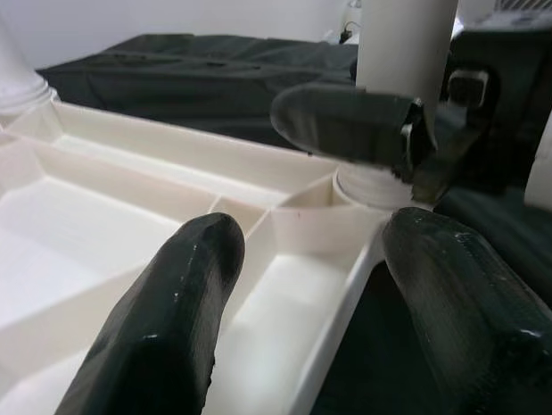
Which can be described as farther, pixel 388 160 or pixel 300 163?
pixel 300 163

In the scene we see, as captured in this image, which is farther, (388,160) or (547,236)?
(547,236)

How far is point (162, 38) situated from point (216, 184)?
1.372ft

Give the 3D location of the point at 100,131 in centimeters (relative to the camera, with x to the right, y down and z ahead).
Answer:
(-13.5, -5.8, 28.1)

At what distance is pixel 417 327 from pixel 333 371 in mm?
74

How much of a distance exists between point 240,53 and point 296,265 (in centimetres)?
38.9

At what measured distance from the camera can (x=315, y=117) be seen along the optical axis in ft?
0.433

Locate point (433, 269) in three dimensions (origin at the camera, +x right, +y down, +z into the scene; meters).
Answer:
(0.031, 0.012, 0.071)

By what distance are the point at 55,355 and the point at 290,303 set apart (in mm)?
100

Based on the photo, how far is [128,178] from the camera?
22.5 cm

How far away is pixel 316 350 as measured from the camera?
12.9 cm

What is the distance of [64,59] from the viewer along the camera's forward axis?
478 mm

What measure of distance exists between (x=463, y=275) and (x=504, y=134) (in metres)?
0.087

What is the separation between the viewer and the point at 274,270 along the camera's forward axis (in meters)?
0.180

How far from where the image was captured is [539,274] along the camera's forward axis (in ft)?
0.598

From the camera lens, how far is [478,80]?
126 mm

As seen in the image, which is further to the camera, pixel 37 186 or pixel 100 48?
pixel 100 48

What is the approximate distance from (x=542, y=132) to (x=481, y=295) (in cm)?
9.0

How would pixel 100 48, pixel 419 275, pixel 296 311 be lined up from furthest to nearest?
pixel 100 48
pixel 296 311
pixel 419 275

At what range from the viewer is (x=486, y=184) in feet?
0.458

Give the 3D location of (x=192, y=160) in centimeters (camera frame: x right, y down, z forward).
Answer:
(-5.6, -3.2, 24.6)

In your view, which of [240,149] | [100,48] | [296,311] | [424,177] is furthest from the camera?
[100,48]

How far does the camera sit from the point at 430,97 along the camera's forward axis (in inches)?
5.67
